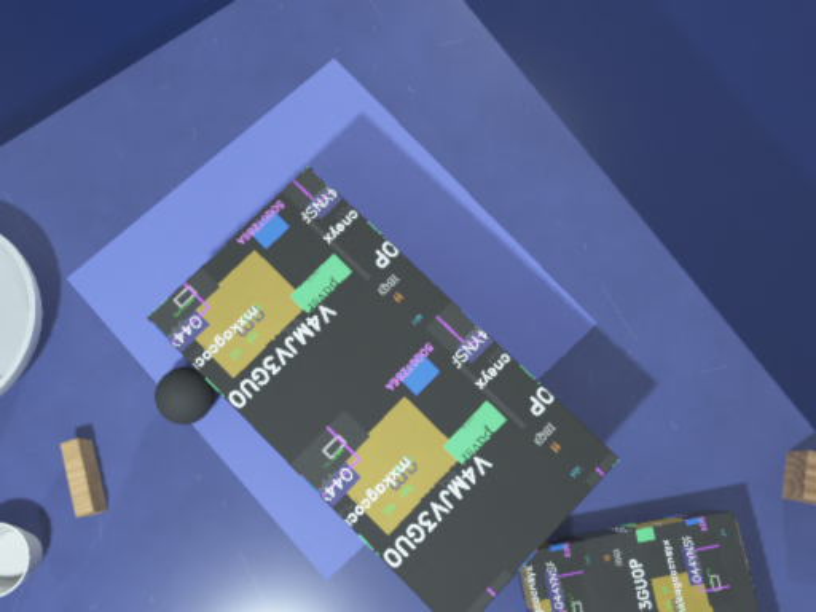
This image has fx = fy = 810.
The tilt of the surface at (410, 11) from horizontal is 0°.
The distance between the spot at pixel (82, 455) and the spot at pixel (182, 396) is 80 mm.
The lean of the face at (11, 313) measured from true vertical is 90°.
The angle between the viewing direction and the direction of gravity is 12°.
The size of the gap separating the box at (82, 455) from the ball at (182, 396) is 55 mm.
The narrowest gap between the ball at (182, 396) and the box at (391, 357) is 5 mm.
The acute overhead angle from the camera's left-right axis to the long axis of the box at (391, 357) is 44°.
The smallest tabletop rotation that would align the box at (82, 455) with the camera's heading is 19°.
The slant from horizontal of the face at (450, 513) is 0°.
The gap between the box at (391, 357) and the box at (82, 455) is 94 mm.
